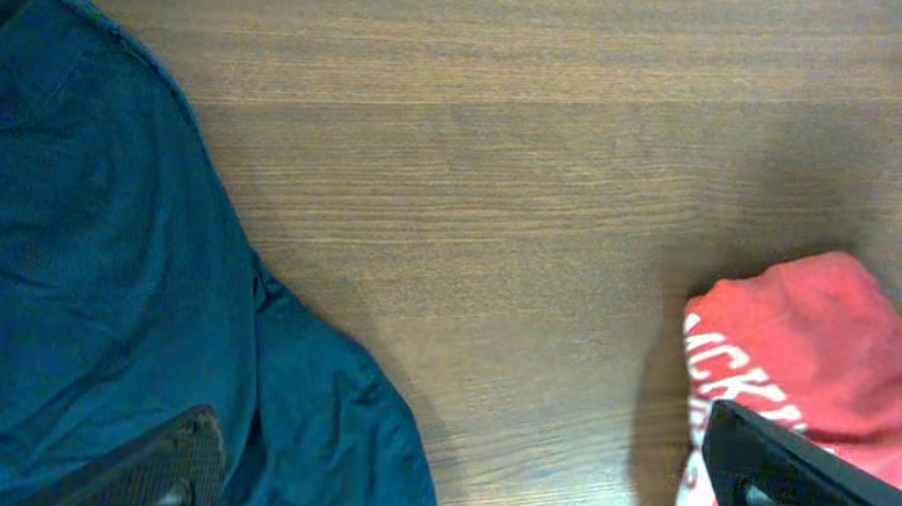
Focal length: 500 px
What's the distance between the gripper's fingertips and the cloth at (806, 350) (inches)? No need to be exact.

It's 13 in.

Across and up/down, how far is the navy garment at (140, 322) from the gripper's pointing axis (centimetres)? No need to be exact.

Move 20 cm left and 10 cm down.

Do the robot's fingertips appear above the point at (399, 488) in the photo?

Yes.

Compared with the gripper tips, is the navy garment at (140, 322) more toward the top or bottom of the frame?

The navy garment at (140, 322) is nearer the top of the frame than the gripper tips.

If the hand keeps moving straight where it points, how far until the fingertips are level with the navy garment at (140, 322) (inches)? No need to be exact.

Close to 7 in.

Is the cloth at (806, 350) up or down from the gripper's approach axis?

Shift down.

